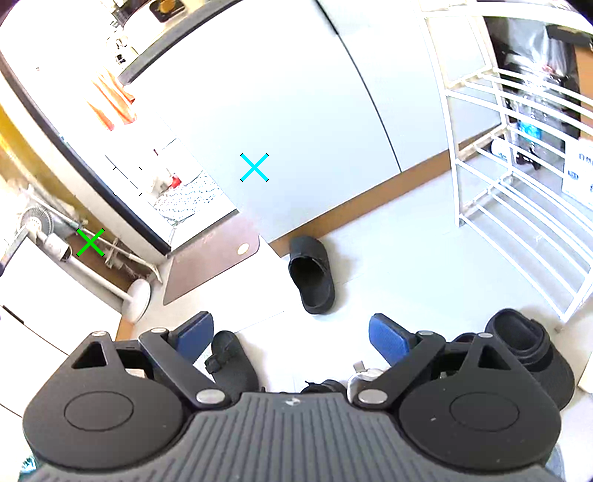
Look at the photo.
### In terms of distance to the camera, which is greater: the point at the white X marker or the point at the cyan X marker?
point at the white X marker

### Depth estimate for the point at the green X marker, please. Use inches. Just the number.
47.1

